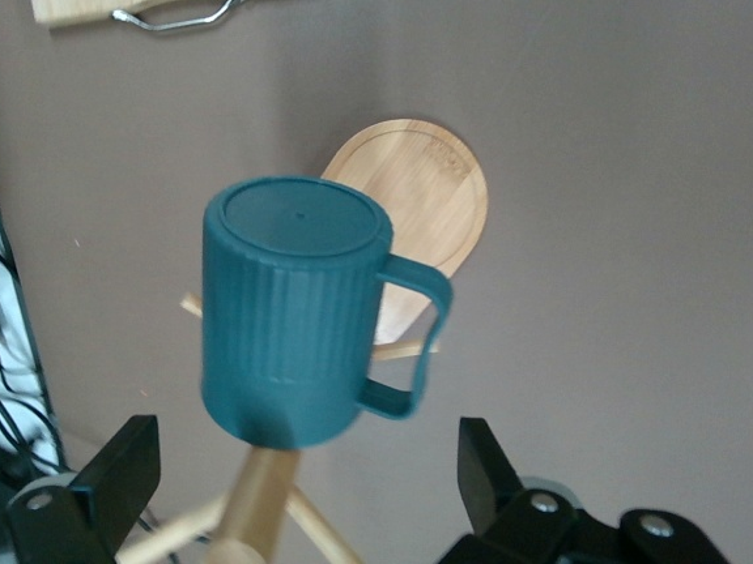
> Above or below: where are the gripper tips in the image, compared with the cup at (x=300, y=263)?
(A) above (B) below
B
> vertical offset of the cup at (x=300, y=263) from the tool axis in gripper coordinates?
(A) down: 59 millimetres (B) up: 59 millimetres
B
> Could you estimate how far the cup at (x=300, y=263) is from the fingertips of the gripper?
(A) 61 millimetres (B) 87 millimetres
A
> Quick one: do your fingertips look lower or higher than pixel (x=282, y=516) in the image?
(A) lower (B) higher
B
